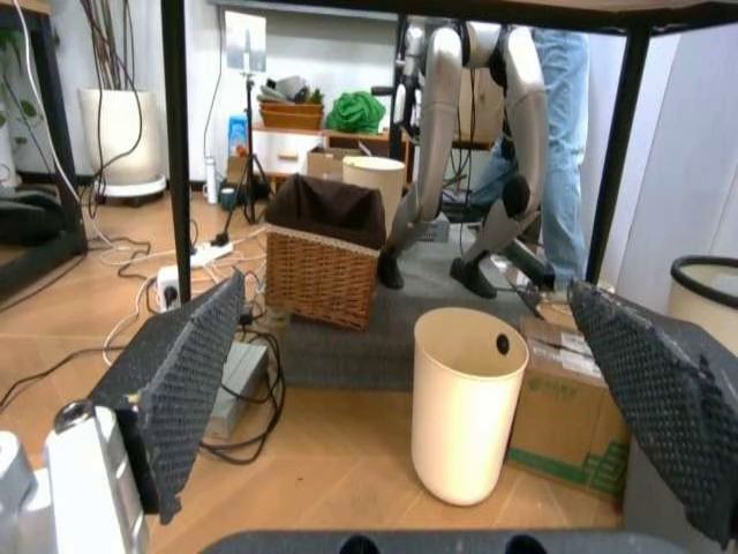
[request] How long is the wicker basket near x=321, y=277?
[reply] 11.4 in
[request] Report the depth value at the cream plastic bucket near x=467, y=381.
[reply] 26.0 in
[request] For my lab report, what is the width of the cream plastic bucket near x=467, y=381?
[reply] 7.7 in
